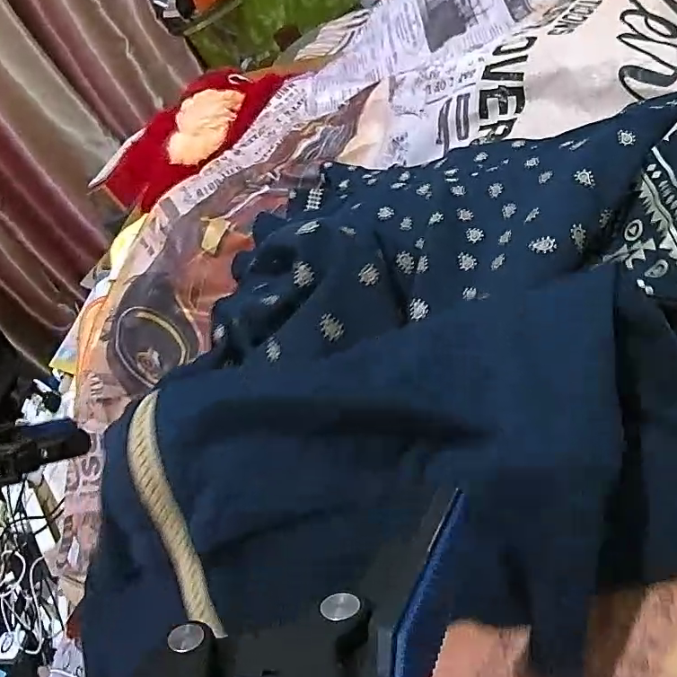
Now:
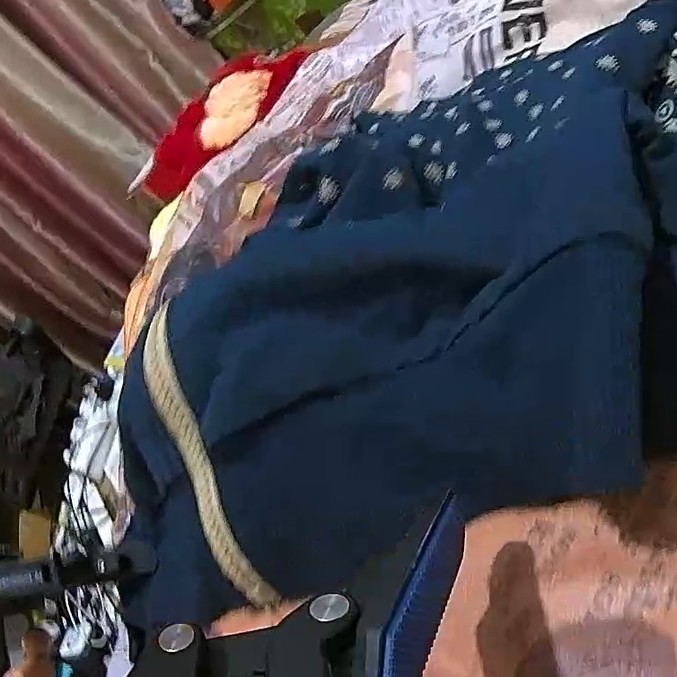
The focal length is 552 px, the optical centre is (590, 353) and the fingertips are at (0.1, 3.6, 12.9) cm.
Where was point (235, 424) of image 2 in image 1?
[221, 537]
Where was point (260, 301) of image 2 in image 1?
[248, 421]
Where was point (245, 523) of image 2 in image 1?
[232, 619]
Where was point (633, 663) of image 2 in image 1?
out of view
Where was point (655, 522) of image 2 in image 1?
[601, 646]
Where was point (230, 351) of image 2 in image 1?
[217, 464]
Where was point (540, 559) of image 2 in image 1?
[502, 672]
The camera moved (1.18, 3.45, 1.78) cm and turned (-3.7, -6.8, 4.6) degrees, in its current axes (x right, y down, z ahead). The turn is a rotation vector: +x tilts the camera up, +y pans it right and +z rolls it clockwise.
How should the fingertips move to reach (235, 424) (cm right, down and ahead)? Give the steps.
Match in image 1: (221, 537)
Lens distortion: too large to triangulate
Depth by eye: about 13.9 cm
Right of the camera: about -10.6 cm
Down from the camera: about 2.1 cm
From the fingertips = (right, down, depth) - fingertips = (-10.6, 2.1, 13.9) - (0.1, 3.6, 12.9) = (-10.7, -1.5, 1.0) cm
Between the fingers? no
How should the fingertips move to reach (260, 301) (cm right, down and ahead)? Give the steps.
Match in image 1: (248, 421)
Lens distortion: too large to triangulate
Depth by eye: about 14.3 cm
Right of the camera: about -9.9 cm
Down from the camera: about -1.6 cm
From the fingertips = (right, down, depth) - fingertips = (-9.9, -1.6, 14.3) - (0.1, 3.6, 12.9) = (-10.0, -5.2, 1.4) cm
Between the fingers? no
